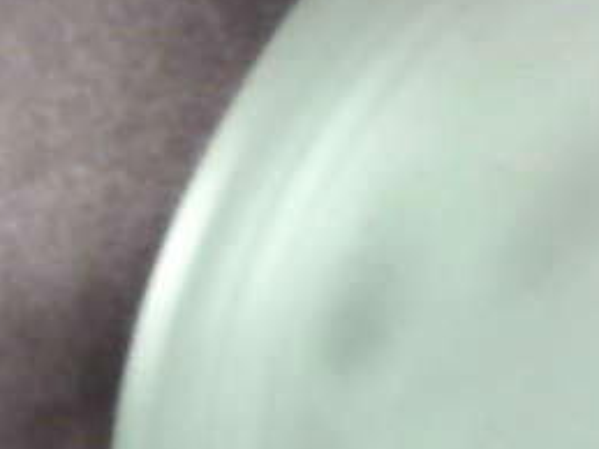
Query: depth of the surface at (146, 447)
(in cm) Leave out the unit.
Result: 11.5
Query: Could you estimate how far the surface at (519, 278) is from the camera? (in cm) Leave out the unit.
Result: 14.6
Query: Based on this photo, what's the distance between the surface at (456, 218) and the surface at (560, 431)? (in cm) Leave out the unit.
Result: 3.9
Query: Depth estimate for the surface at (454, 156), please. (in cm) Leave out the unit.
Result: 13.7
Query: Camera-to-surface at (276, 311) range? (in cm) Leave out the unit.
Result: 13.2
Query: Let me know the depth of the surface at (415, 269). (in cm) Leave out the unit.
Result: 14.0
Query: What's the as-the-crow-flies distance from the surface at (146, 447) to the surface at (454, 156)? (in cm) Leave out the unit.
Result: 5.4
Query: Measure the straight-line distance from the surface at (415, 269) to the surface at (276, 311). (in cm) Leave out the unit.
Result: 2.0
